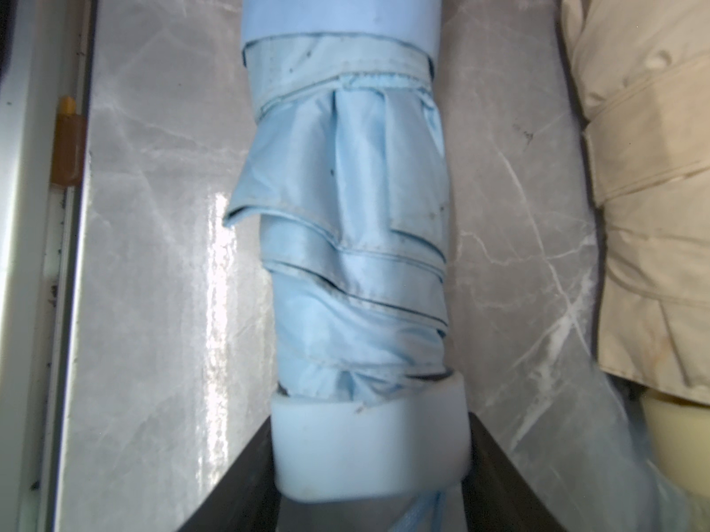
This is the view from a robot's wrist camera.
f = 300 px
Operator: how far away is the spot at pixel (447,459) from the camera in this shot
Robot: 69mm.
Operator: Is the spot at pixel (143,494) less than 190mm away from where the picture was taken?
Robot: Yes.
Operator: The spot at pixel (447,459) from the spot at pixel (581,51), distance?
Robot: 140mm.
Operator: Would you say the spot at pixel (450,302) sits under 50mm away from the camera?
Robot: No.
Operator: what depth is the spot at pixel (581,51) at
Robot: 106mm.
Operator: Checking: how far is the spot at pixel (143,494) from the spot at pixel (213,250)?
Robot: 73mm.
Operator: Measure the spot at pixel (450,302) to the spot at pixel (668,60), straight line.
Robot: 97mm.
